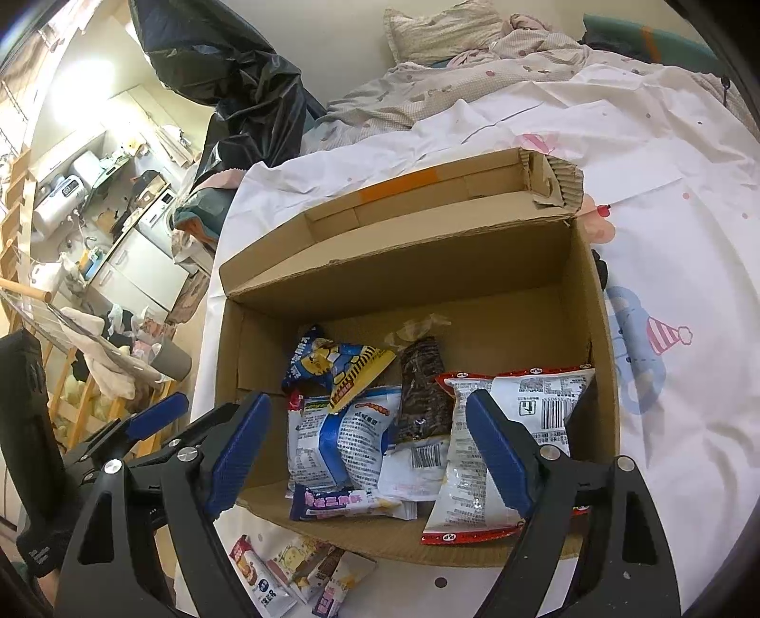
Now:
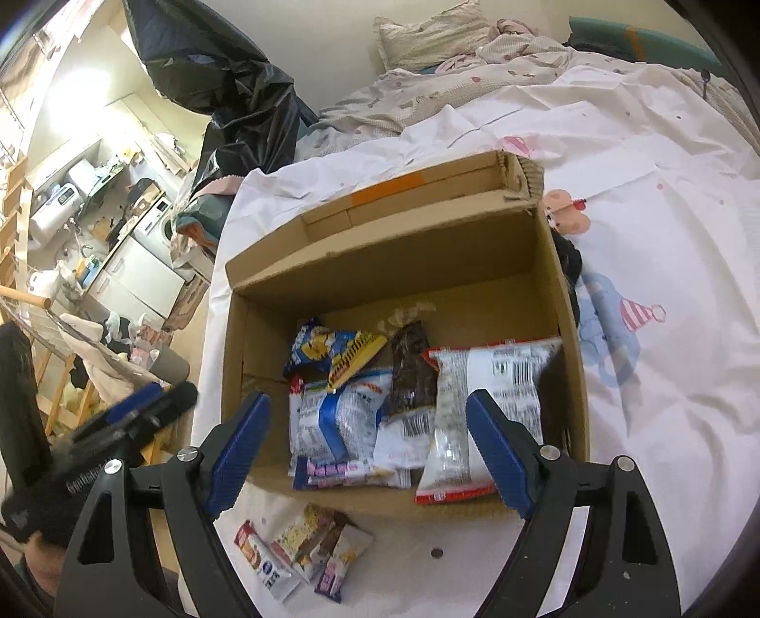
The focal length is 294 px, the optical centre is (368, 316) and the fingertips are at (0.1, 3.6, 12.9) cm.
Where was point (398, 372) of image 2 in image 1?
[408, 394]
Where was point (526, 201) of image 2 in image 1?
[561, 209]
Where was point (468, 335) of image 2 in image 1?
[486, 354]
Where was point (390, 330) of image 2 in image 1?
[400, 345]
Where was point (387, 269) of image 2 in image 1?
[399, 279]
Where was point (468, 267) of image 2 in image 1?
[490, 279]
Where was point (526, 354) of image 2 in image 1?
[556, 390]
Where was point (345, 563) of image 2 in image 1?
[344, 588]
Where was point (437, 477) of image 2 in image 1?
[447, 518]
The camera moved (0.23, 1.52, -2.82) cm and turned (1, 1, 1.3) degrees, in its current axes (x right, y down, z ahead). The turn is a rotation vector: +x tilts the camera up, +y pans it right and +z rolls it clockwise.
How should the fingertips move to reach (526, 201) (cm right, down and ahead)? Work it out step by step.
In image 1: (561, 209)
Lens distortion: too large to triangulate
Depth ≈ 16.2 cm
Right of the camera ≈ 10.4 cm
Down from the camera ≈ -7.6 cm
From the fingertips = (right, down, depth) - fingertips = (10.4, -7.6, 16.2) - (0.1, 3.6, 12.9) = (10.3, -11.2, 3.3) cm
Would the fingertips close on that exact spot? no
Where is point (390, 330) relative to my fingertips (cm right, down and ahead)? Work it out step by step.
In image 1: (400, 345)
Lens distortion: small
With the camera's turn undone = (400, 345) rotated by (-1, -1, -1.3) degrees = (396, 349)
Parallax in y = 349 - 330 = 19 px
Pixels from centre = 349 - 316 = 33 px
Depth = (focal length × move down - pixels from centre × move ahead) / parallax = (294 × 1.52 - 33 × (-2.82)) / 19 = (446.88 - (-93.06)) / 19 = 539.94 / 19 = 28.4 cm
Right of the camera = (x - centre x) × depth / focal length = (390 - 368) × 28.4 / 294 = 2.1 cm
Down from the camera = (y - centre y) × depth / focal length = (330 - 316) × 28.4 / 294 = 1.4 cm
From the fingertips = (right, down, depth) - fingertips = (2.1, 1.4, 28.4) - (0.1, 3.6, 12.9) = (2.0, -2.2, 15.5) cm
Would the fingertips close on that exact spot? no
